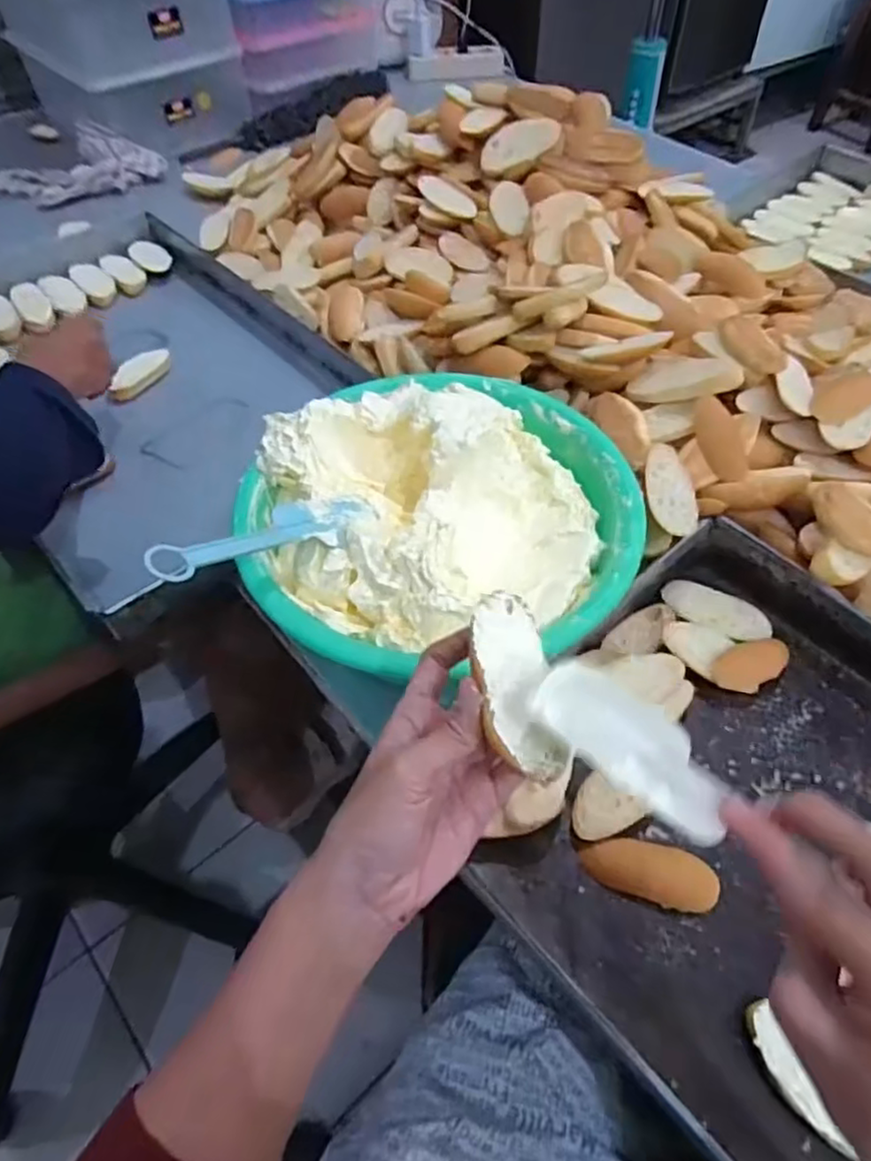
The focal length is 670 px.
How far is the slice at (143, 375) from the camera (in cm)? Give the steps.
Edge pixels: (107, 396), (169, 351)
Real span: about 8.7 cm
Span in pixels = sqrt((169 - 107)^2 + (396 - 351)^2) = 77 px
Depth = focal length * real span / span in pixels = 670 * 8.7 / 77 = 75.7 cm
